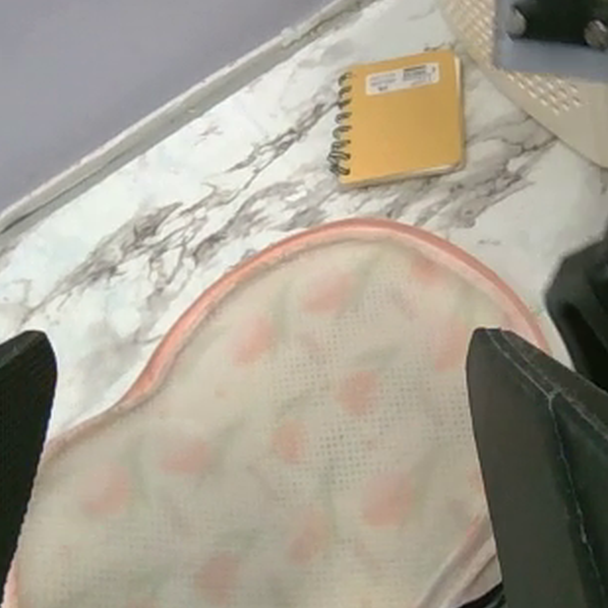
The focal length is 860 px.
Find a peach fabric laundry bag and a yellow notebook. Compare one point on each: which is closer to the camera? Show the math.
Peach fabric laundry bag: pixel (254, 553), depth ≈ 42.9 cm
Yellow notebook: pixel (400, 130), depth ≈ 55.4 cm
Depths: 42.9 < 55.4
Answer: peach fabric laundry bag
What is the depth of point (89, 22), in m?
0.616
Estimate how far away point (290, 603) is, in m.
0.408
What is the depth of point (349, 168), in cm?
54.8
